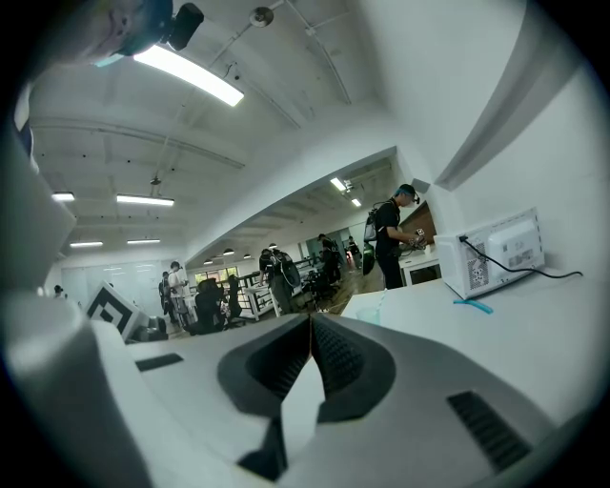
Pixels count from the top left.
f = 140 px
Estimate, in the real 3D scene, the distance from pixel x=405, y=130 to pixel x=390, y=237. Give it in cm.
136.7 centimeters
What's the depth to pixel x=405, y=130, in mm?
1288 millimeters
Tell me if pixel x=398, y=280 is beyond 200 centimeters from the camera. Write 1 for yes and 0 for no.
0
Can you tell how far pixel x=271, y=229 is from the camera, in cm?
493.0 centimeters
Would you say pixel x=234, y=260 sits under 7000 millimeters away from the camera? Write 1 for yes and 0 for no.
1
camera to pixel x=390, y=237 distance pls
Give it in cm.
145.3 centimeters
